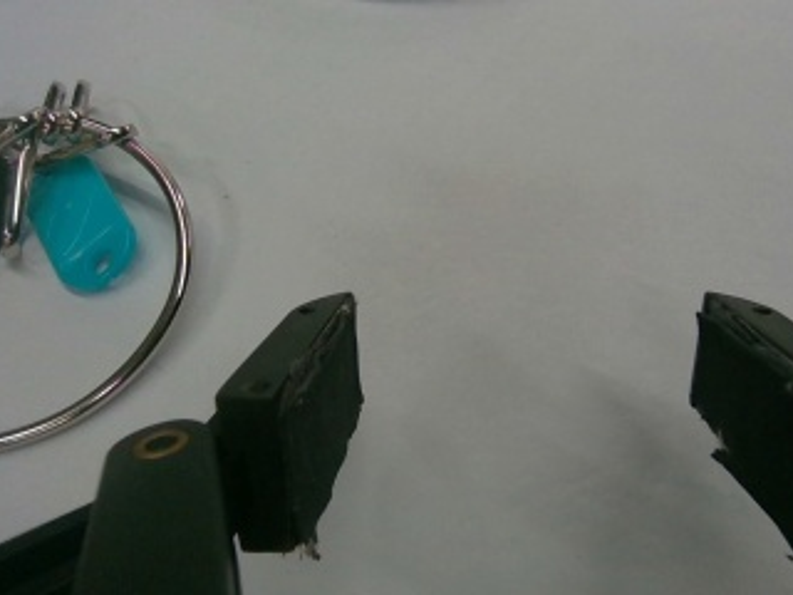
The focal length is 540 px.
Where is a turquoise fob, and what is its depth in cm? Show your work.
Pixel: (80, 224)
Edge pixels: (42, 244), (119, 205)
Size in pixels = √((119 − 42)² + (244 − 205)²) = 86 px
Real size ≈ 2.1 cm
Distance = focal length × real size ÷ size in pixels = 540 × 2.1 ÷ 86 = 13.2 cm
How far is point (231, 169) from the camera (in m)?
0.155
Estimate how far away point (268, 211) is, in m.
0.147
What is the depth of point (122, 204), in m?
0.147
